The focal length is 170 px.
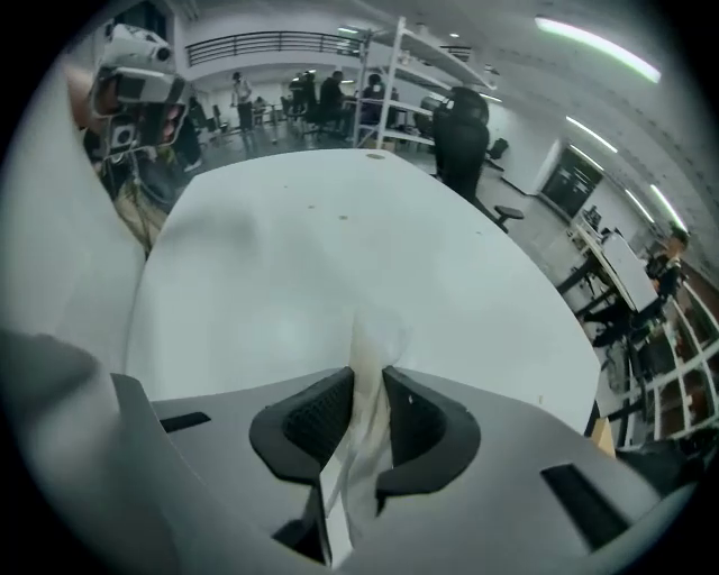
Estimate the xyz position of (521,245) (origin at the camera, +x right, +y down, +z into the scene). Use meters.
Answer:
(2.153, -0.562, 1.859)

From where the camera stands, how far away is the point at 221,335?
11.5 cm

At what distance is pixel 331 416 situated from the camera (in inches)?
3.02

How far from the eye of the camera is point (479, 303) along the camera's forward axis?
0.17 meters

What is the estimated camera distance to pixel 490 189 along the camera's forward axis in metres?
3.09

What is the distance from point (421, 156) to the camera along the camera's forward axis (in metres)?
2.70

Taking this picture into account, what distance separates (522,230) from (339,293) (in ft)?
11.10

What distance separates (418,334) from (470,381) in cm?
6.1

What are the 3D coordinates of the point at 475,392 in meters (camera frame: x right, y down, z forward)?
(0.095, 0.094, 0.120)

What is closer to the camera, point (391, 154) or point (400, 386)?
point (400, 386)

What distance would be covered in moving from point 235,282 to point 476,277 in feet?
0.90

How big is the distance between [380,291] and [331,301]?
0.153 feet

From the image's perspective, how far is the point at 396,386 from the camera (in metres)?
0.09

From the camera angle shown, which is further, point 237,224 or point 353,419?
point 237,224

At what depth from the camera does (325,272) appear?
0.546 feet

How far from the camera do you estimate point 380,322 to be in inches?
5.52

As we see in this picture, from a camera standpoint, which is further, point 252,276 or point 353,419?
point 252,276

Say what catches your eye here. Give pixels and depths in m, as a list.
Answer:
- table (338, 237): 0.199 m
- crumpled white tissue (365, 336): 0.130 m
